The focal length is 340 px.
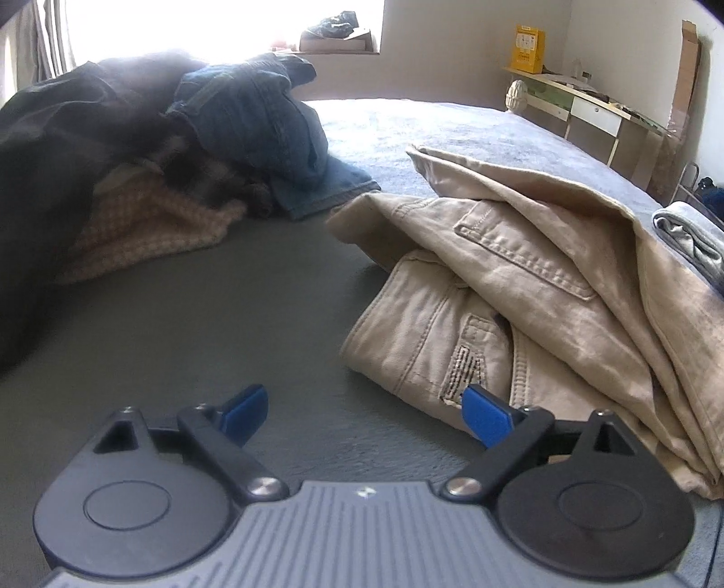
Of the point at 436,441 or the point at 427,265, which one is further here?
the point at 427,265

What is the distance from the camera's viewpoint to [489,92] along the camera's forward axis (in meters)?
1.618

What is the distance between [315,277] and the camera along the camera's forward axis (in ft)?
0.844

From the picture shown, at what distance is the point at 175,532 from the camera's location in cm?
4.4

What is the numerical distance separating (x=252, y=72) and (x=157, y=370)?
255 millimetres

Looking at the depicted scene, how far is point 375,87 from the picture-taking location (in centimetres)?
149.9

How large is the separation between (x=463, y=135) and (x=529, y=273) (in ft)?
1.834

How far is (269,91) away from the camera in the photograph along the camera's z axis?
0.244 m

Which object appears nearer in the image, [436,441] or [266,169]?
[436,441]

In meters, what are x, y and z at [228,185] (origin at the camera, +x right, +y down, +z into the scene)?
(-0.127, -0.112, 0.282)

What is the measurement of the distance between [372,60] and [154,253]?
5.508ft

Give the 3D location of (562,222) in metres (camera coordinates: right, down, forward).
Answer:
(0.124, -0.051, 0.176)

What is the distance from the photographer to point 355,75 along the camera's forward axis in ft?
4.717

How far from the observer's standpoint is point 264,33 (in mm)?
1392

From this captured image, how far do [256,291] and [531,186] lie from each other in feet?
0.685

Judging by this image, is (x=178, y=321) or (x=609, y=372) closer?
(x=609, y=372)

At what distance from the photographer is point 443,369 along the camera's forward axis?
172 millimetres

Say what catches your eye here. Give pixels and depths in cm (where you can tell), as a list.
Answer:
- dark garment [54,150]
- folded grey garment [692,234]
- grey bedspread [180,317]: 21.9 cm
- pale checked knit [150,225]: 27.1 cm
